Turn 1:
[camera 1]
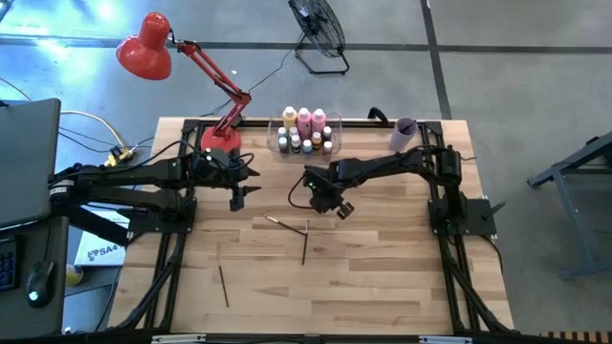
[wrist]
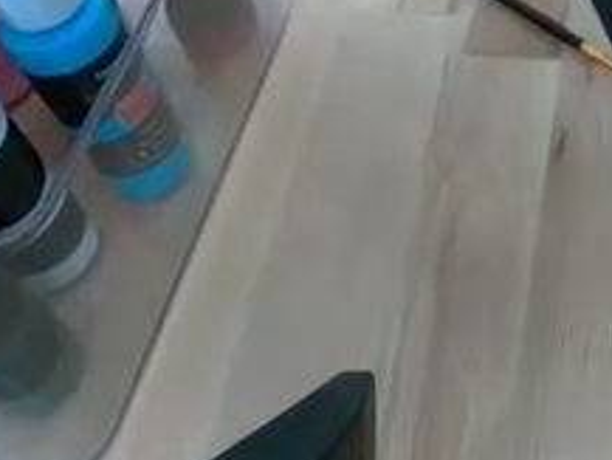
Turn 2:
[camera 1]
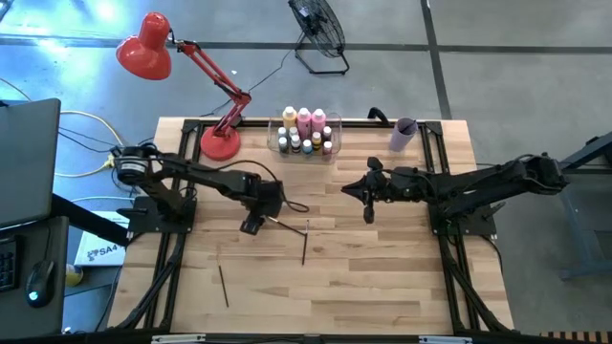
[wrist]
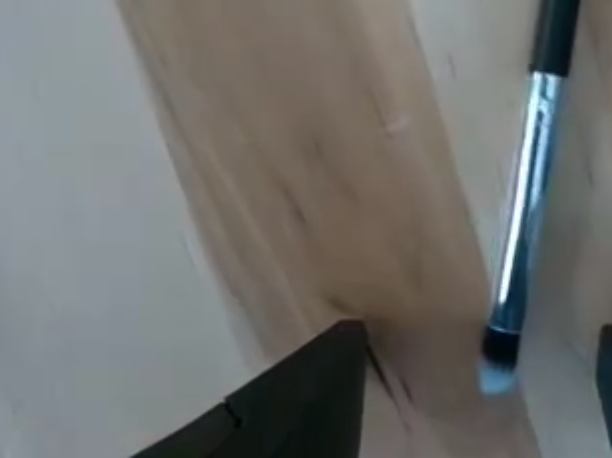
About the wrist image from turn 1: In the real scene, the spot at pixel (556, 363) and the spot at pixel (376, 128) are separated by 4.6 inches, point to point.
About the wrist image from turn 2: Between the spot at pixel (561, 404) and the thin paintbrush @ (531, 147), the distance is 1.7 inches.
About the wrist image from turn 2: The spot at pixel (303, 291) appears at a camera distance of 4.3 inches.
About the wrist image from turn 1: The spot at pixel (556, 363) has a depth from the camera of 10.6 inches.
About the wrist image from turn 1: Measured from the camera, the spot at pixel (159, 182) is 13.3 inches away.
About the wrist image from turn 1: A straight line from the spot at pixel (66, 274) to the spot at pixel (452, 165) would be 5.4 inches long.
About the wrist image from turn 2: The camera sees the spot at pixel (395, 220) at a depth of 4.1 inches.
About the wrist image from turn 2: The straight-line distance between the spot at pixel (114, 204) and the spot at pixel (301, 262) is 1.3 inches.
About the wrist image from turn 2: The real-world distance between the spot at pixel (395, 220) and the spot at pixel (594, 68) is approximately 1.5 inches.
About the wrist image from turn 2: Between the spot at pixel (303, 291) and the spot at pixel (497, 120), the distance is 1.7 inches.
